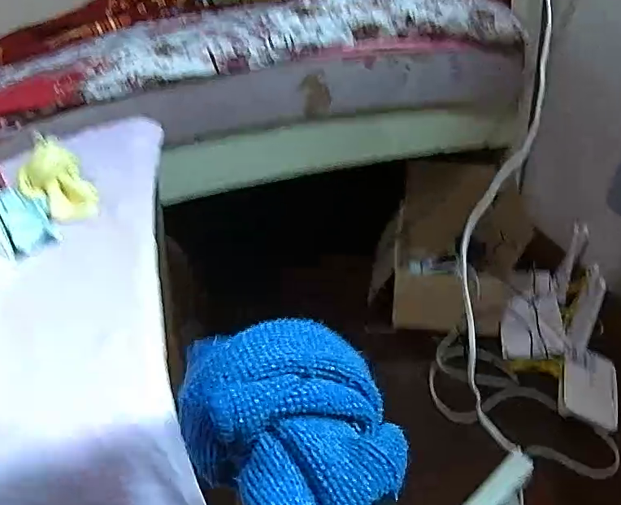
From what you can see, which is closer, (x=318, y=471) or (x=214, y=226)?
(x=318, y=471)

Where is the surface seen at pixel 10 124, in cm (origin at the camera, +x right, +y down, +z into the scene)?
(-46.0, -21.9, 66.0)

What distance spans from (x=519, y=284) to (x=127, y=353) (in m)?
0.848

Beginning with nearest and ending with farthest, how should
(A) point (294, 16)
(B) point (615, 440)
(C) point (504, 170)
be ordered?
(C) point (504, 170) → (B) point (615, 440) → (A) point (294, 16)

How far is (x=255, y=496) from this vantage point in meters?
0.084

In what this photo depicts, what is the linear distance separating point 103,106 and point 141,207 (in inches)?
14.96

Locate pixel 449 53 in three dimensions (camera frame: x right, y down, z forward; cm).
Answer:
(24.3, -36.8, 82.9)

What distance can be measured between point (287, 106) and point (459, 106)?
0.337m

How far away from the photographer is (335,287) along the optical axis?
3.358ft

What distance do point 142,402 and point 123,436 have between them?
2.0 centimetres

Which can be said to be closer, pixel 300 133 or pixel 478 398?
pixel 478 398

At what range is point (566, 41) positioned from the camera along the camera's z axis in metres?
0.811

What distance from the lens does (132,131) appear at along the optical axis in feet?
1.987

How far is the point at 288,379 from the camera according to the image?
10.3cm

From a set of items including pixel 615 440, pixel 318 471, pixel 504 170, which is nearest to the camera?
pixel 318 471

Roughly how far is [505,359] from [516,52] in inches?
23.17

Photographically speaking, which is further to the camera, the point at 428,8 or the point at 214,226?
the point at 214,226

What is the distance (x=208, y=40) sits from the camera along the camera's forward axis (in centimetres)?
74.6

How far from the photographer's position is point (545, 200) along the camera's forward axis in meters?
0.990

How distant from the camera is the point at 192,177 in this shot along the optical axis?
2.687 feet

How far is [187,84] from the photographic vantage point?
0.723m

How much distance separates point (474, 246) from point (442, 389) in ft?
1.202

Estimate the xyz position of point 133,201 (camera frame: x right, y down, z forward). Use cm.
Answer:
(-15.5, -4.9, 42.3)
